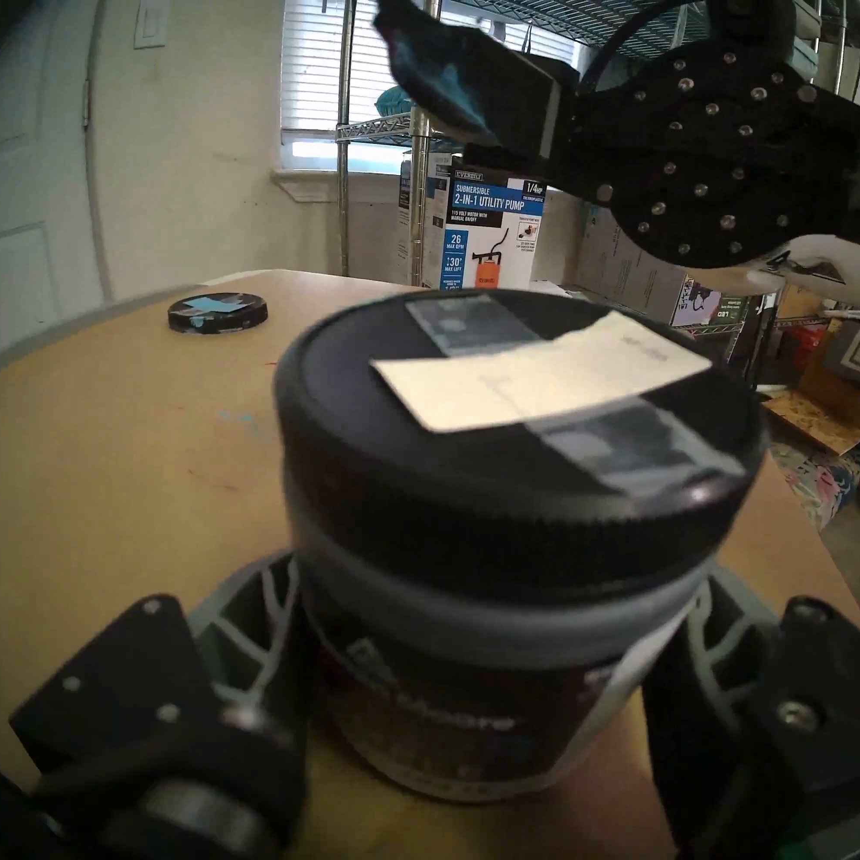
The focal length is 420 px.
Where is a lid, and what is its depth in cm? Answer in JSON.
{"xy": [488, 512], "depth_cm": 4.2}
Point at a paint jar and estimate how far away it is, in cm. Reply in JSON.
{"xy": [500, 580], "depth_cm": 4.6}
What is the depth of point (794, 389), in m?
1.745
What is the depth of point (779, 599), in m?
0.129
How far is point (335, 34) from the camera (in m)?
0.826
